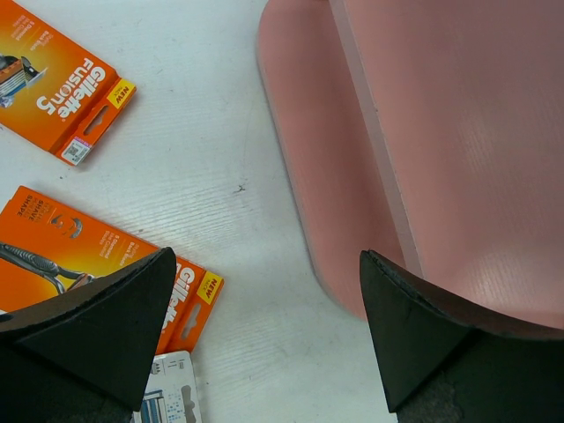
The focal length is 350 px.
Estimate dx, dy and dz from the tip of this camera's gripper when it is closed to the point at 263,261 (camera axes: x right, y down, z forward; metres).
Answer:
(-0.012, 0.030, 0.211)

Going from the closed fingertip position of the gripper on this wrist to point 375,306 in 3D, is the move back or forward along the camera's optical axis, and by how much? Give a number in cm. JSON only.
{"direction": "back", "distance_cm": 2.4}

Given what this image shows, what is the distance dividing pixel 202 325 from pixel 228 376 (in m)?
0.063

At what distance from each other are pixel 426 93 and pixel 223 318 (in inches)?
10.49

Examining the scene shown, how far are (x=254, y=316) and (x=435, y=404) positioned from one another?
0.287 metres

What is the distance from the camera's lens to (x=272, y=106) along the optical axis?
0.358m

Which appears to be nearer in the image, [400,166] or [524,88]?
[400,166]

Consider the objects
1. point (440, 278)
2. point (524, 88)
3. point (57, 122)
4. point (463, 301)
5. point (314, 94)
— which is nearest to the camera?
point (463, 301)

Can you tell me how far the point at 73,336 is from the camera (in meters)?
0.076

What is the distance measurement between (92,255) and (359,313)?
25.8 cm

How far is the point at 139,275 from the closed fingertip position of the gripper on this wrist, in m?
0.056

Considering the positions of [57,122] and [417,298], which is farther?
[57,122]

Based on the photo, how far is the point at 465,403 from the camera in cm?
6.7

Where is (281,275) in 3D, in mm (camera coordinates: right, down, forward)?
(1, 62, 362)

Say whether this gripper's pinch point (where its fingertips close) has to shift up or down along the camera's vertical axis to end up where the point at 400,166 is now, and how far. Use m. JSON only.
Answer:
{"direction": "up", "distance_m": 0.044}

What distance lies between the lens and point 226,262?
351mm

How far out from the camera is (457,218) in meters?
0.195

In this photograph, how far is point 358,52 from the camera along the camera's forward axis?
19.4cm

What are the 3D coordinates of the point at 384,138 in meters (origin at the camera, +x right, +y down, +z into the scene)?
(0.057, -0.042, 0.190)

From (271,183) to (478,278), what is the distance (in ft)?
0.740

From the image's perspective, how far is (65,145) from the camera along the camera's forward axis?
12.41 inches

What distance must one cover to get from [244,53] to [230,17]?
0.144 feet

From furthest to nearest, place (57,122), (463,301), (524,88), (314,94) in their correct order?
(314,94) > (57,122) > (524,88) > (463,301)

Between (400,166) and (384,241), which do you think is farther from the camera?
(384,241)

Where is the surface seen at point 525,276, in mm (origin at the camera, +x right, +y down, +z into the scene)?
(143, 36, 200)

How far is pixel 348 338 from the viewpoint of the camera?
37.1 cm

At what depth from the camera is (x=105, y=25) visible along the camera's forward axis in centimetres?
34.9
